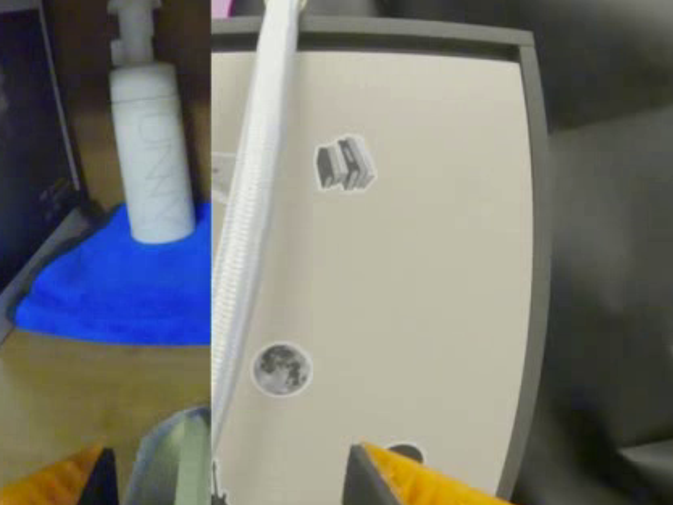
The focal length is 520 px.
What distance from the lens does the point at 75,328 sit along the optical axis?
236 mm

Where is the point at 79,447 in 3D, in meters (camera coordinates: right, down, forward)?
(-0.099, 0.092, 0.176)

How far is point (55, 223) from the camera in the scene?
304 millimetres

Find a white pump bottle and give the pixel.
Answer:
(150, 144)

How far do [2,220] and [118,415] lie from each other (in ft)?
0.478

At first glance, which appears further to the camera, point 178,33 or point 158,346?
point 178,33

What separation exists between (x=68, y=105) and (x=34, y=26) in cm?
7.2

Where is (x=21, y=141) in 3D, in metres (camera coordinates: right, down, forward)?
(-0.186, -0.079, 0.265)

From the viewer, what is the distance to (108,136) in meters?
0.335

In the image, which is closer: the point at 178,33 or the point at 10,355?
the point at 10,355

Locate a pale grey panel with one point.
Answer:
(436, 275)

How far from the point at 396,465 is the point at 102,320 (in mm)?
174

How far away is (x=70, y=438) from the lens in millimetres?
181

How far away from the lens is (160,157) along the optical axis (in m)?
0.292

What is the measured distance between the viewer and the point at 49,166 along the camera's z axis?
300mm

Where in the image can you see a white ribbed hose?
(250,192)

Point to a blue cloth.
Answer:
[123,283]

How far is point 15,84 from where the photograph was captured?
0.252m

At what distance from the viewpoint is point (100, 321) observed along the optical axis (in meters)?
0.238

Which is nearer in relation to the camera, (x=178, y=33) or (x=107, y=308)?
(x=107, y=308)

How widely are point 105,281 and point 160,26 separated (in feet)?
0.644
